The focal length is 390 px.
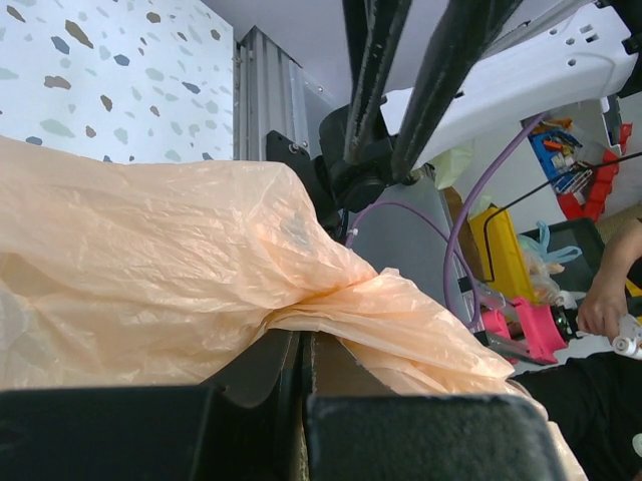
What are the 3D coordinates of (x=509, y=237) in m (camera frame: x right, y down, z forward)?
(0.580, -0.018, 1.242)

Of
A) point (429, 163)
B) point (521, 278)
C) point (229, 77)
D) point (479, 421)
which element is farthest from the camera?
point (521, 278)

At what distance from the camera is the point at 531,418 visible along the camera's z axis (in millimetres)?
33

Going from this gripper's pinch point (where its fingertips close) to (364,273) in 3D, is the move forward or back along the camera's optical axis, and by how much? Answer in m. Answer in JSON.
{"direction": "back", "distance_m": 0.035}

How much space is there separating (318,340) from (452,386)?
0.038 m

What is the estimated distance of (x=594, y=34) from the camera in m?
0.300

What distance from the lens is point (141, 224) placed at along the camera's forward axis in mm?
91

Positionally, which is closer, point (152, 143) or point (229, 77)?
point (152, 143)

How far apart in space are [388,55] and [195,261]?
0.077m

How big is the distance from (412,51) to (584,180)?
2.104 meters

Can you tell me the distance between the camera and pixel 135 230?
9.1 centimetres

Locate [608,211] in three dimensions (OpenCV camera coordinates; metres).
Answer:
(1.545, -0.175, 2.127)

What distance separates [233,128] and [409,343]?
1.312 ft

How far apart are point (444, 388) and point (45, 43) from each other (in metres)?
0.376

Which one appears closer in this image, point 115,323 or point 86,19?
point 115,323

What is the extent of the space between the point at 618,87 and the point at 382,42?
12.56 inches

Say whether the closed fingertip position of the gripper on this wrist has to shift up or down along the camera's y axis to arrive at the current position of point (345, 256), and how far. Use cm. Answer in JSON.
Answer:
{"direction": "up", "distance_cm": 2.1}

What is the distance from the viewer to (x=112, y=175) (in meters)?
0.093

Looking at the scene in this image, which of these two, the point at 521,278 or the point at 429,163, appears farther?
the point at 521,278

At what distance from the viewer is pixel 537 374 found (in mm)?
935

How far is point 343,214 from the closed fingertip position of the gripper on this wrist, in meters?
0.339

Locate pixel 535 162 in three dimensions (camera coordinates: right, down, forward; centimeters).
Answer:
(119.2, -46.4, 222.6)

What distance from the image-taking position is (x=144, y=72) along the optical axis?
1.224ft

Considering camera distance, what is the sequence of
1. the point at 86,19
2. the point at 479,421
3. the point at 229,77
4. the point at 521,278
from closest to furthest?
the point at 479,421
the point at 86,19
the point at 229,77
the point at 521,278

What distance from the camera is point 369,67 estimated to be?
112 millimetres

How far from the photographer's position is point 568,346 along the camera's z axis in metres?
0.940

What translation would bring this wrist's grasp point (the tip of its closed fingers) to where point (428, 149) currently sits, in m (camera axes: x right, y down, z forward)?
(0.102, -0.111, 0.212)
